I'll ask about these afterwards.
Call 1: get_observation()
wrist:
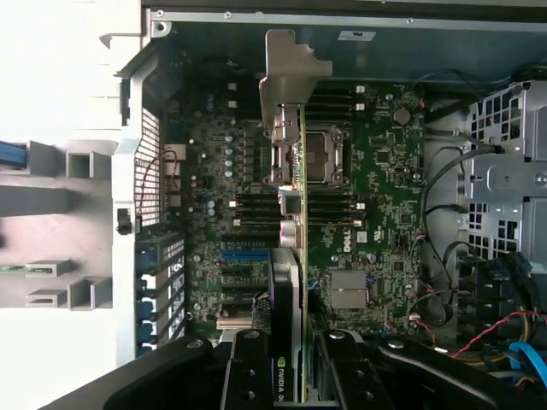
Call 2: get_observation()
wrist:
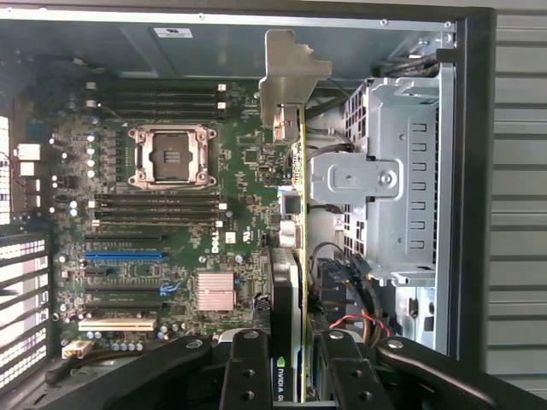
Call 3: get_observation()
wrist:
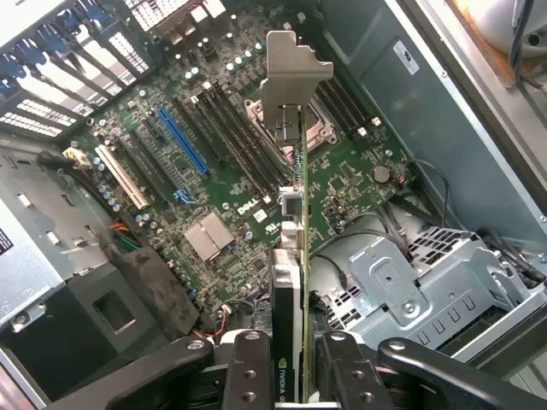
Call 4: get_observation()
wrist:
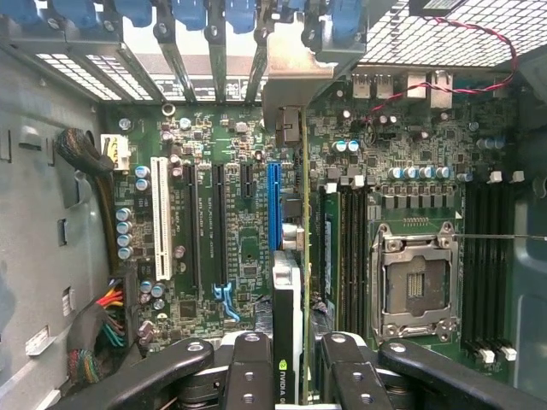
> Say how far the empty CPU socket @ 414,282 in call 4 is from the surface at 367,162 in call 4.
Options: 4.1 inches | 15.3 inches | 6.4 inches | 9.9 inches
4.1 inches
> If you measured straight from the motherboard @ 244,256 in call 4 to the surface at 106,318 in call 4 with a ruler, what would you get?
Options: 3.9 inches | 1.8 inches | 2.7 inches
3.9 inches
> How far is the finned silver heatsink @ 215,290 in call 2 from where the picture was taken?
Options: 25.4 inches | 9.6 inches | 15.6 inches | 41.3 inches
15.6 inches
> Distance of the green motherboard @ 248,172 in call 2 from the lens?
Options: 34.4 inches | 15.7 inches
15.7 inches
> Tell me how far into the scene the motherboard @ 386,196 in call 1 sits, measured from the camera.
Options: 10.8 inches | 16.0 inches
16.0 inches
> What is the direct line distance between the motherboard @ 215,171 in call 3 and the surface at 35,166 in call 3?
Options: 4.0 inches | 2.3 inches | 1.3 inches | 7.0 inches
7.0 inches
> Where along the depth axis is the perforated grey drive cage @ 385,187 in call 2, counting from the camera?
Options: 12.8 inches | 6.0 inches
12.8 inches
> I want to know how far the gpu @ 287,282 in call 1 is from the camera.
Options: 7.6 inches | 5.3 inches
5.3 inches
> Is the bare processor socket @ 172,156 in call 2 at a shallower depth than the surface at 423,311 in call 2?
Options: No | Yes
No
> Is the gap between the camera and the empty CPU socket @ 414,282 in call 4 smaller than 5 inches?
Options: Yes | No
No
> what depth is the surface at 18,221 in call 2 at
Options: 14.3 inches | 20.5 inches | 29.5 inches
14.3 inches
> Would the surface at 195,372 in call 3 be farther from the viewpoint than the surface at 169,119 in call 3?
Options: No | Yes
No
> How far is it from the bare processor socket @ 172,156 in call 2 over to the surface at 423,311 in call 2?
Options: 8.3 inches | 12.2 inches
12.2 inches
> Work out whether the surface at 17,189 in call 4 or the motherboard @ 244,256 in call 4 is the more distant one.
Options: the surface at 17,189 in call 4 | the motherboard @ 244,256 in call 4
the motherboard @ 244,256 in call 4
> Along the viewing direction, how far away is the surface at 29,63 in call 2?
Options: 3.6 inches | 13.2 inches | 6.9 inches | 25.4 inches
13.2 inches
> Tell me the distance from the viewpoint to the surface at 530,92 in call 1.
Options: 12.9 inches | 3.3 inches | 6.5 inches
12.9 inches
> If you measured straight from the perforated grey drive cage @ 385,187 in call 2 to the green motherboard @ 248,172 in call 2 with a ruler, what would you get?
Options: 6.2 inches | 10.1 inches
6.2 inches
